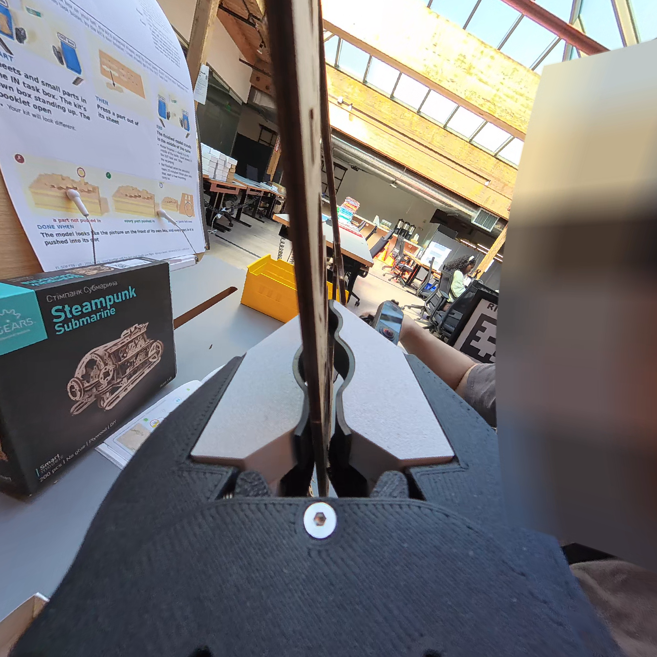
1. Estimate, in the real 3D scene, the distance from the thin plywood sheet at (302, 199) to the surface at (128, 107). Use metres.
Approximately 0.426 m
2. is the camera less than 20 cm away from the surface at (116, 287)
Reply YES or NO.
NO
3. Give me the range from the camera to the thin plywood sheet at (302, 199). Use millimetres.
Approximately 50 mm
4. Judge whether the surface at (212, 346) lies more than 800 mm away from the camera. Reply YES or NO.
NO
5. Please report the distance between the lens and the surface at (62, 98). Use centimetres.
Approximately 25.4 cm
